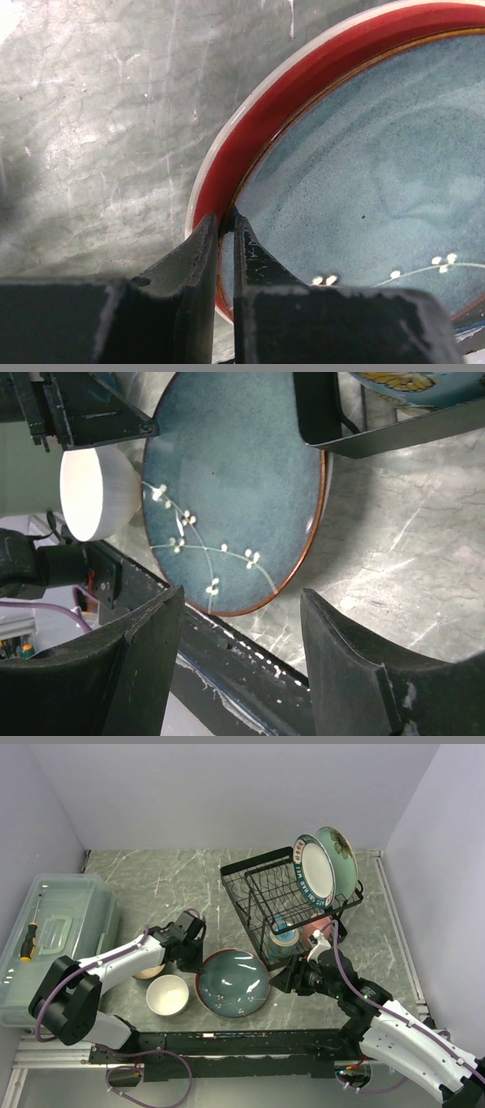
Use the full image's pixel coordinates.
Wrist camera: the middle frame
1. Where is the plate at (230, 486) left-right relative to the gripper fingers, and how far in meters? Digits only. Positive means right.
-0.015
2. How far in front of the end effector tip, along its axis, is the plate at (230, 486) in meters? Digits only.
0.139
